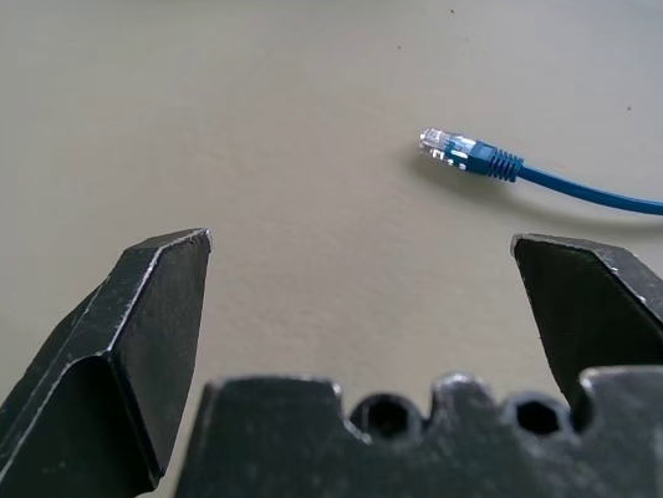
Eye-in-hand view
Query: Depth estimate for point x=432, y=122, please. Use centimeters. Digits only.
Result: 20.8
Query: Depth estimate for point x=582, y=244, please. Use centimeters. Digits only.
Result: 8.1
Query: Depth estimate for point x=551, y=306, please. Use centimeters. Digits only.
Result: 9.0
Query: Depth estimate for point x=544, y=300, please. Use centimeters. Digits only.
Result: 9.3
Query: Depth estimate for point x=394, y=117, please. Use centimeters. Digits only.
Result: 21.1
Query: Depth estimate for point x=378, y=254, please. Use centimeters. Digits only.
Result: 17.6
